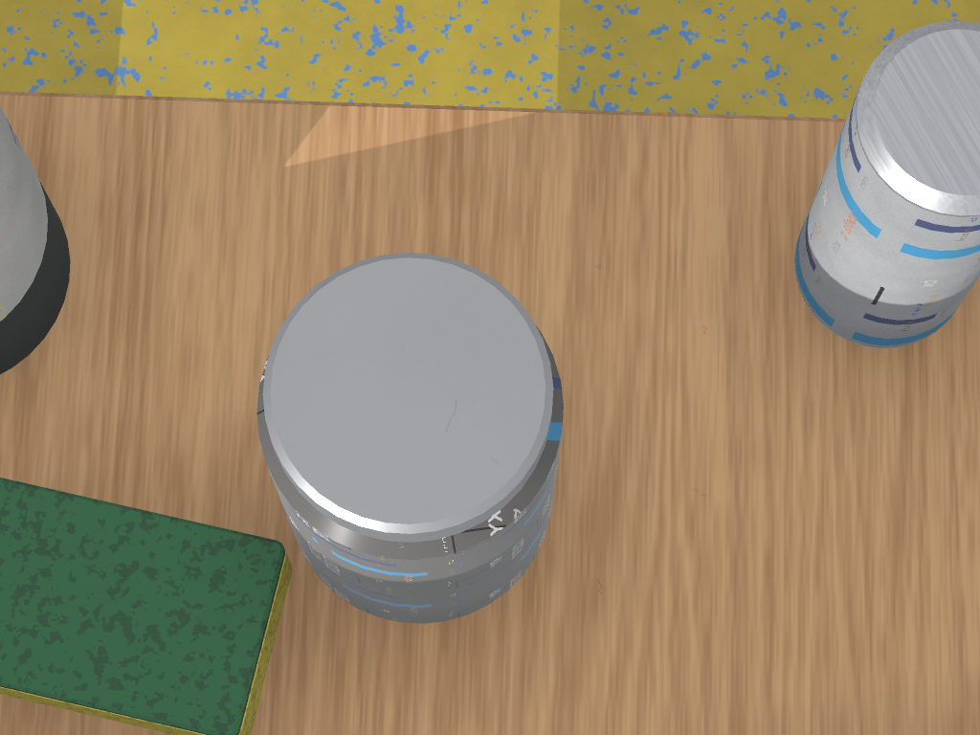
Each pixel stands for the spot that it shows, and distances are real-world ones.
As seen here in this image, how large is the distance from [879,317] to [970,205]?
0.317ft

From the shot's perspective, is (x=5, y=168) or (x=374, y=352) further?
(x=5, y=168)

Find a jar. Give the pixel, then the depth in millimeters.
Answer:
[412, 434], 590 millimeters

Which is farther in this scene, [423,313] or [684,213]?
[684,213]

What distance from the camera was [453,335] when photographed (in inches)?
23.47

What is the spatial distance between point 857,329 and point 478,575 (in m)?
0.146

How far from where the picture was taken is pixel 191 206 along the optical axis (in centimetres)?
74.1

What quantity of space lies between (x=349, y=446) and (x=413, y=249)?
160 mm

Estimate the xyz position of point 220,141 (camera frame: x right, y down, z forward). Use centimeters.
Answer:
(-8.4, -7.1, 74.7)

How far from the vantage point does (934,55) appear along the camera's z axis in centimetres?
61.1

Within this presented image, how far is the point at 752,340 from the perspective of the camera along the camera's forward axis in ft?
2.397

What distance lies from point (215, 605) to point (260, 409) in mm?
88

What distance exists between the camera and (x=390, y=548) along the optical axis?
600 millimetres

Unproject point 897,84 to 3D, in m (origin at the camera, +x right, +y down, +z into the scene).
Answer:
(0.104, -0.072, 0.609)

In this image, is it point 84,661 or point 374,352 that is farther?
point 84,661

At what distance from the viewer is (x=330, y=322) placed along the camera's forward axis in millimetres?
597

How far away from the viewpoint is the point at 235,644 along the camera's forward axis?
0.673 meters

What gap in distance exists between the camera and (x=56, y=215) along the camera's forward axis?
28.63 inches
